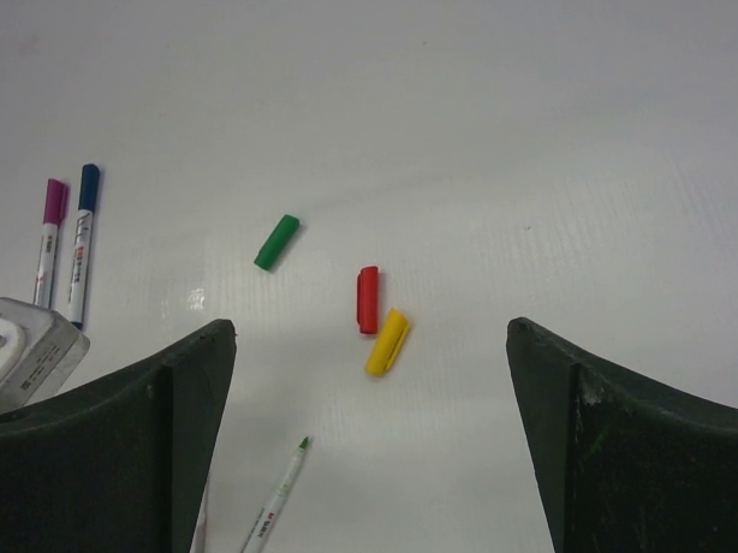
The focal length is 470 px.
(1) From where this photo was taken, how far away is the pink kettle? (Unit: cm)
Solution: not in view
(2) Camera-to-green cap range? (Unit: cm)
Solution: 32.4 centimeters
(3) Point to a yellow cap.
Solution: <387, 343>
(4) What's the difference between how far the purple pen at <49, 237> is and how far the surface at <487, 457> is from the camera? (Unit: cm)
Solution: 12.5 centimeters
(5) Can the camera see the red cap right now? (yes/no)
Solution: yes
